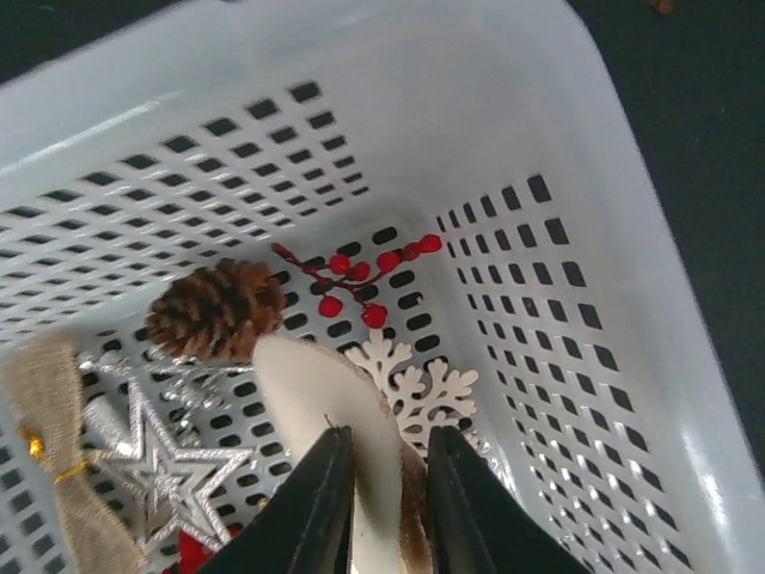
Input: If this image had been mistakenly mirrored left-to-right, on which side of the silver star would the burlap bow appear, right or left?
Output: Right
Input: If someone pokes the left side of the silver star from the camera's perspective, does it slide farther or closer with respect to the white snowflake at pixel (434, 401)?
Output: Closer
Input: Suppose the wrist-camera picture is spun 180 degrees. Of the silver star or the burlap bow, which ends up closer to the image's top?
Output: The silver star
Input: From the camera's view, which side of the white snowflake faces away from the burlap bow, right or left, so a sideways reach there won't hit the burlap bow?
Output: Right
